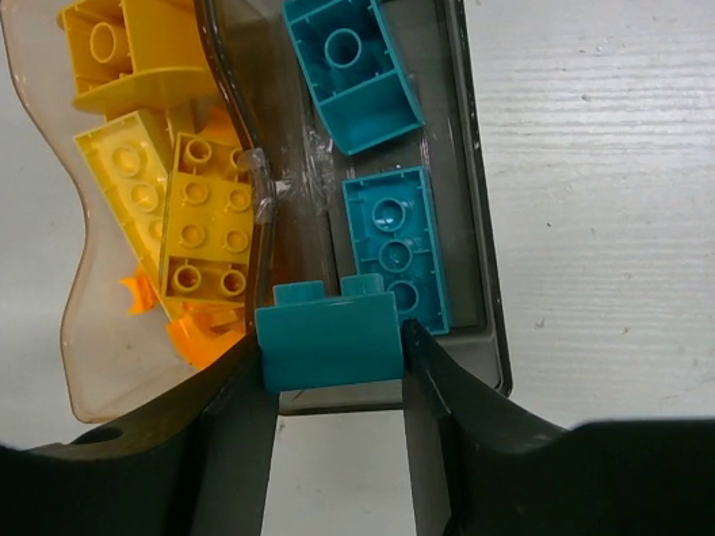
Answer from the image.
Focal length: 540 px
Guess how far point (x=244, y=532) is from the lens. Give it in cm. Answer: Somewhere near 10 cm.
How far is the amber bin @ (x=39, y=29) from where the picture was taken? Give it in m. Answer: It's roughly 0.26 m from the lens.
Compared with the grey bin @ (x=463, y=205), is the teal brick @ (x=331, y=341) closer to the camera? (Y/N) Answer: Y.
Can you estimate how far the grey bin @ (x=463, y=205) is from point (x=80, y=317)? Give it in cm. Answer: Just about 20 cm.
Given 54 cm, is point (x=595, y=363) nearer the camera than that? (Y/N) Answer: Y.
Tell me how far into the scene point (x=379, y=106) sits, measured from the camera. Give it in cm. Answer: About 19 cm from the camera.
